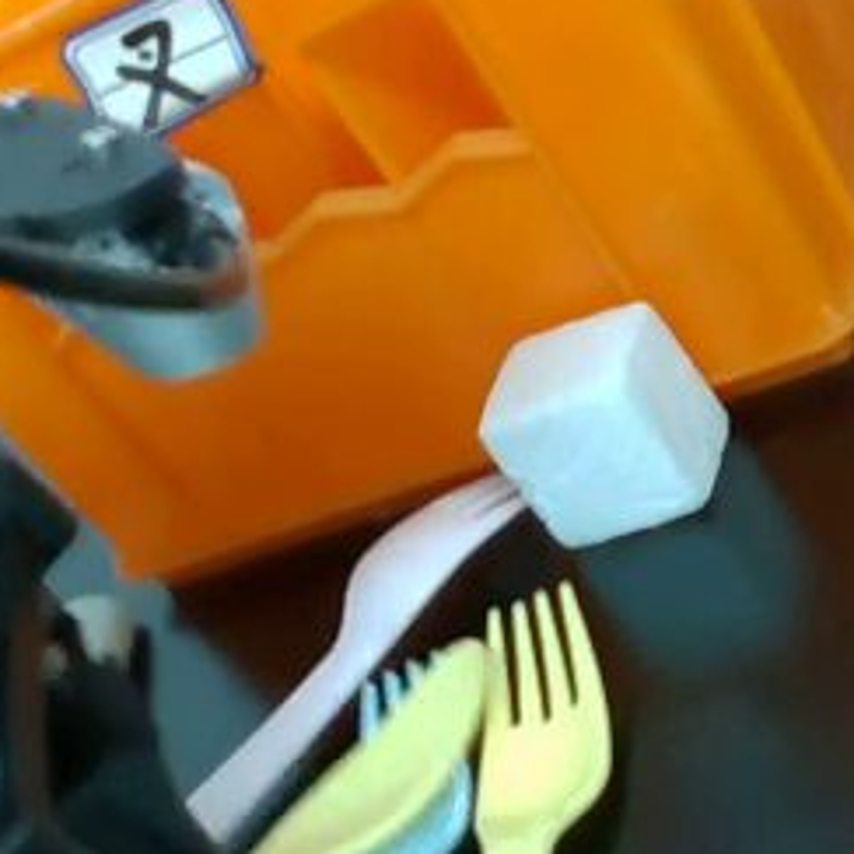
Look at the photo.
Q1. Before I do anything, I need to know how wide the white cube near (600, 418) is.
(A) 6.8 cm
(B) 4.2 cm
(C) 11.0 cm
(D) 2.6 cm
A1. (B)

